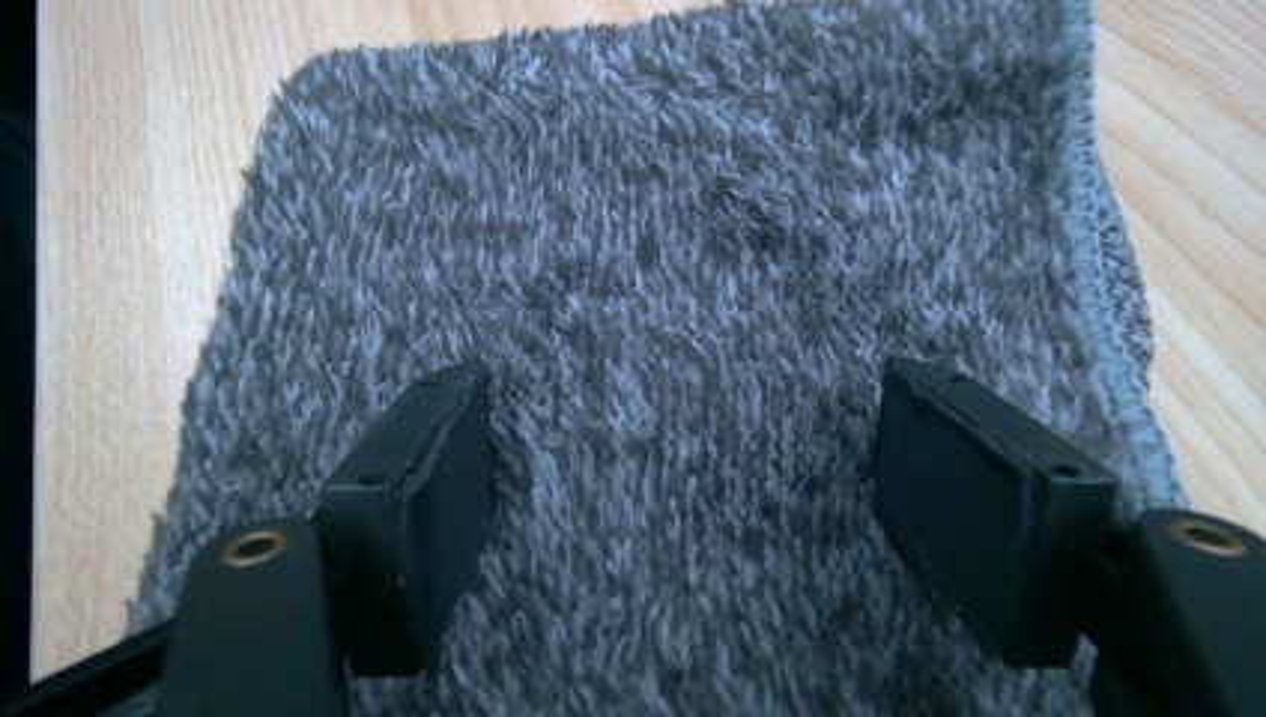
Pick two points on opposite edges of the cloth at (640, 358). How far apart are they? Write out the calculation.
Actual span ≈ 15.1 cm
Endpoints: (201, 358), (1145, 358)
Span in the image = 1145 - 201 = 944 px
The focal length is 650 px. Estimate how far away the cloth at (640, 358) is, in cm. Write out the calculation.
Distance from the camera = focal length × actual span / span in the image = 650 × 15.1 / 944 = 10.4 cm
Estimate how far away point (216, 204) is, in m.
0.129
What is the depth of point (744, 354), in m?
0.104
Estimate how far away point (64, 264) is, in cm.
12.5
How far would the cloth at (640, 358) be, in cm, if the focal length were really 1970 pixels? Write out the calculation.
Distance from the camera = focal length × actual span / span in the image = 1970 × 15.1 / 944 = 31.5 cm
